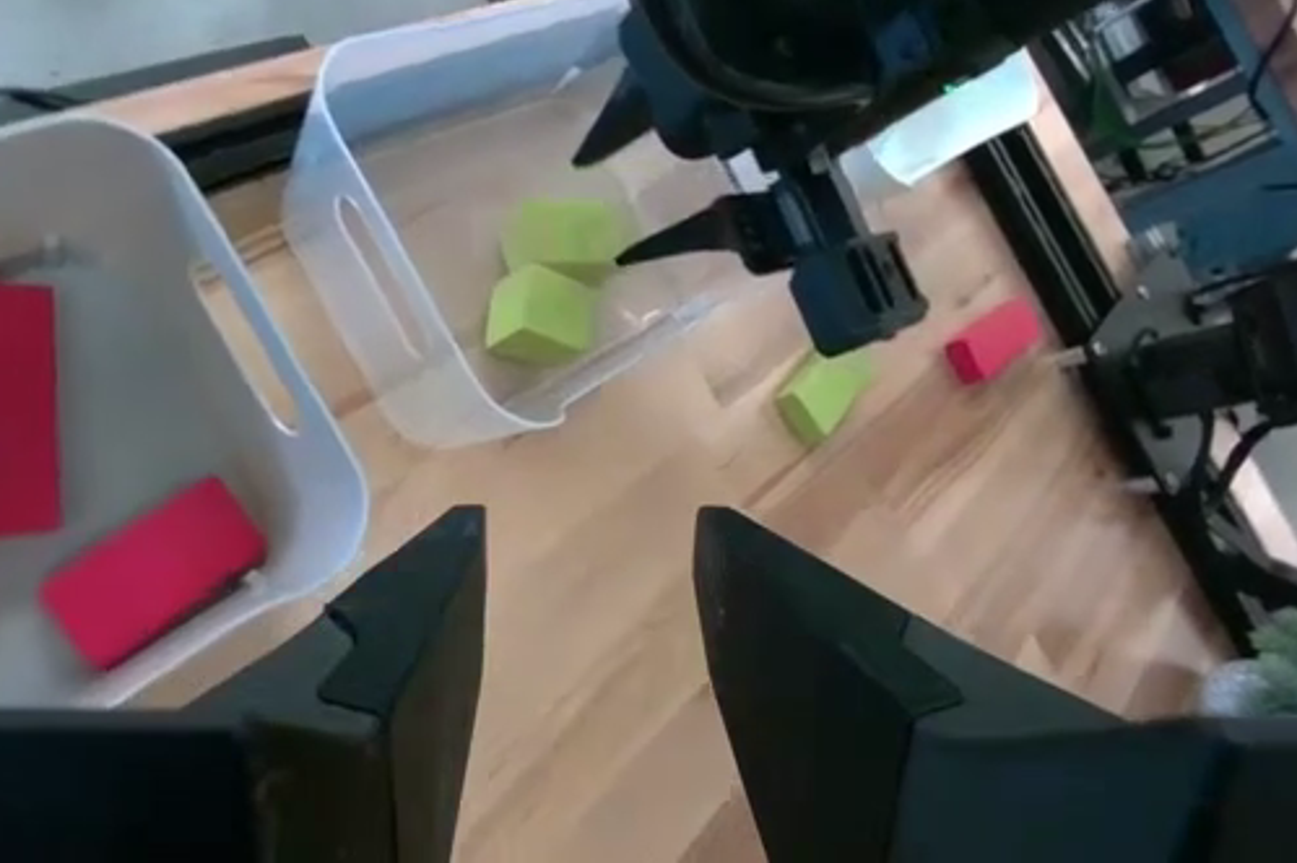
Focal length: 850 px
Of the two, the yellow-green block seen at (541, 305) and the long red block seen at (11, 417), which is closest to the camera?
The long red block.
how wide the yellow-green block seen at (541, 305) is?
~0.042 m.
